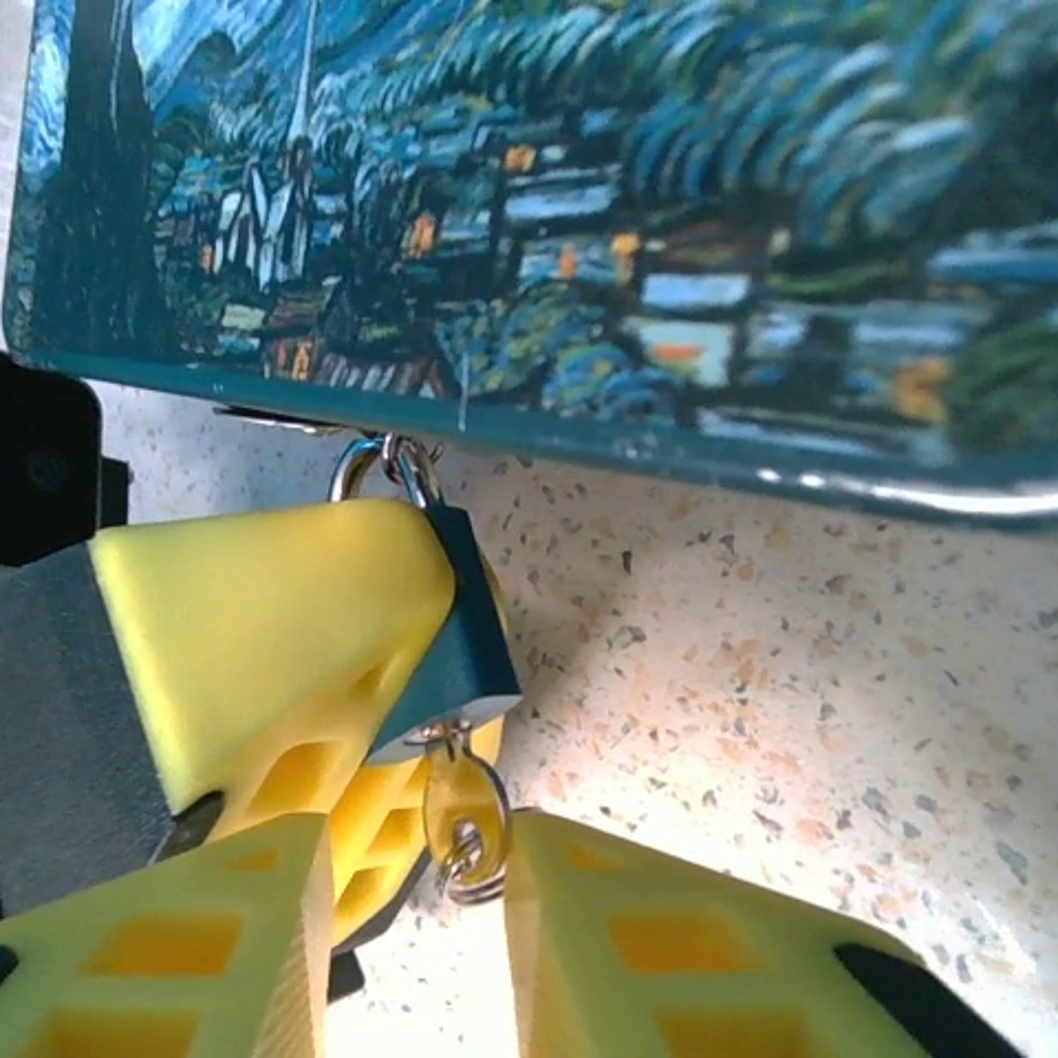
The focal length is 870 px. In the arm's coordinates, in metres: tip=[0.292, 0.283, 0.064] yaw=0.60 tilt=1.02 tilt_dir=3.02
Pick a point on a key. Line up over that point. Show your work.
Key: at (461, 796)
Spot straight below the gripper: (698, 802)
Offset right in the picture ≈ -0.004 m
Offset up in the picture ≈ 0.005 m
Picture right, in the arm's axes = (cos(yaw), sin(yaw)) = (cos(0.60), sin(0.60)) = (0.825, 0.565)
Picture up, in the arm's axes = (-sin(yaw), cos(yaw)) = (-0.565, 0.825)
Move = offset right × picture right + offset up × picture up = -0.004 × (0.825, 0.565) + 0.005 × (-0.565, 0.825) = (-0.006, 0.002) m
Goal = tip + move = (0.292, 0.283) + (-0.006, 0.002) = (0.286, 0.285) m
Length of the move = √((-0.006)² + 0.002²) = 0.006 m
Lined up to begin with (within 0.02 m)? 0.006 < 0.02, so yes
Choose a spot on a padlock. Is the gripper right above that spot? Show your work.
Padlock: at (472, 629)
Spot straight below the gripper: (698, 802)
Offset right in the picture ≈ -0.002 m
Offset up in the picture ≈ 0.025 m
Picture right, in the arm's axes = (cos(yaw), sin(yaw)) = (cos(0.60), sin(0.60)) = (0.825, 0.565)
Picture up, in the arm's axes = (-sin(yaw), cos(yaw)) = (-0.565, 0.825)
Move = offset right × picture right + offset up × picture up = -0.002 × (0.825, 0.565) + 0.025 × (-0.565, 0.825) = (-0.016, 0.019) m
Goal = tip + move = (0.292, 0.283) + (-0.016, 0.019) = (0.276, 0.302) m
Length of the move = √((-0.016)² + 0.019²) = 0.025 m
Lined up (within 0.02 m)? 0.025 ≥ 0.02, so no
